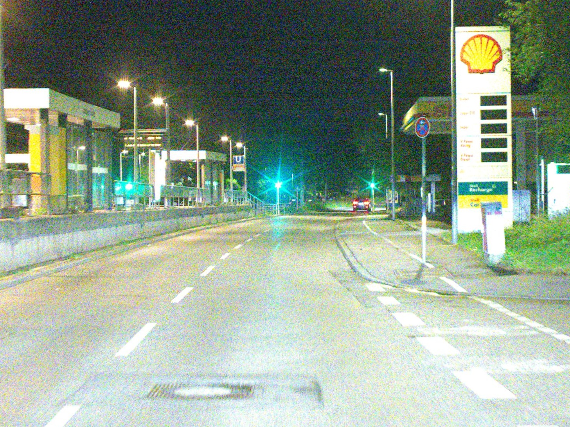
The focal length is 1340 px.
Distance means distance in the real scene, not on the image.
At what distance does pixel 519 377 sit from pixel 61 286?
11.3 metres

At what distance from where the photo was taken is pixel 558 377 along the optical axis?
10.9 m

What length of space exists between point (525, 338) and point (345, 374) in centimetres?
335

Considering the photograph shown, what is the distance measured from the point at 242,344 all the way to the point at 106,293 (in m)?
6.38

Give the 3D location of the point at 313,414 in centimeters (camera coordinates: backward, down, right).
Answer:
(-902, 135, 19)

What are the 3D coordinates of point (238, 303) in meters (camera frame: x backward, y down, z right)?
(-18.19, 1.22, -0.63)

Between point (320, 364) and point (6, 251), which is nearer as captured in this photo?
point (320, 364)

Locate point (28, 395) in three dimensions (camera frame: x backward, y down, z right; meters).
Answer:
(-9.82, 1.33, -1.88)

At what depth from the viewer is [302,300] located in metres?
19.0

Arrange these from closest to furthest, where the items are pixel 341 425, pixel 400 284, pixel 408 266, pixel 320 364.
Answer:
pixel 341 425, pixel 320 364, pixel 400 284, pixel 408 266

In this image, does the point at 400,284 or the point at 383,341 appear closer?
the point at 383,341

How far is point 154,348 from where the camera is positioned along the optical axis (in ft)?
42.3

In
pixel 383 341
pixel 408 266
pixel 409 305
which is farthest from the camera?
pixel 408 266

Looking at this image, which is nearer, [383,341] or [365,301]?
[383,341]

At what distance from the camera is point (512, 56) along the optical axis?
3839 cm

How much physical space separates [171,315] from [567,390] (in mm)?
6837

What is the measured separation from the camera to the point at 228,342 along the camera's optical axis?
13.5 m

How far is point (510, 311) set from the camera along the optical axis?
56.1ft

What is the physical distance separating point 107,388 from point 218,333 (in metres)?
4.26

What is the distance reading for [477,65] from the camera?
38.5 meters

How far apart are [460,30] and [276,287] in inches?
765

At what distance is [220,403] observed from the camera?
949cm

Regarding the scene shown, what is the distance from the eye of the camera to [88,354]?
12314 millimetres
